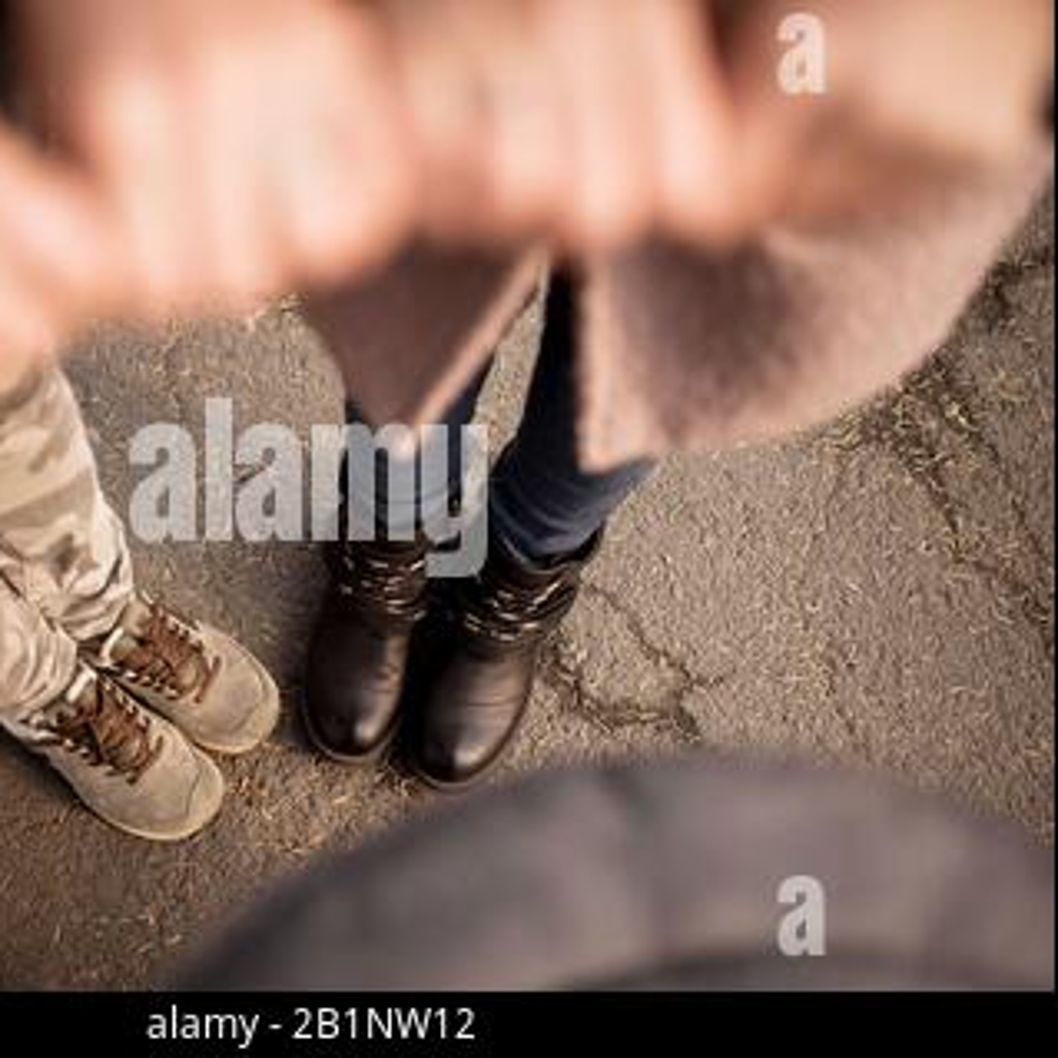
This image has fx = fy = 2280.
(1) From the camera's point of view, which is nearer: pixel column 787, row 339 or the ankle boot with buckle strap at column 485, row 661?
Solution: Closer: pixel column 787, row 339
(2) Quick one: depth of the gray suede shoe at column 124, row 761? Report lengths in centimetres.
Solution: I'd estimate 209 centimetres.
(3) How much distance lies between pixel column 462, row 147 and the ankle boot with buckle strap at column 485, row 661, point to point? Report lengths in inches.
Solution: They're about 36 inches apart.
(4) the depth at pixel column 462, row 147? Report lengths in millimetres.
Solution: I'd estimate 1293 millimetres.
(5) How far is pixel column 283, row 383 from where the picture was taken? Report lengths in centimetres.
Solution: The depth is 234 centimetres.
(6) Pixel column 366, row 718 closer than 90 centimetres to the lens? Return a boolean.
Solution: false
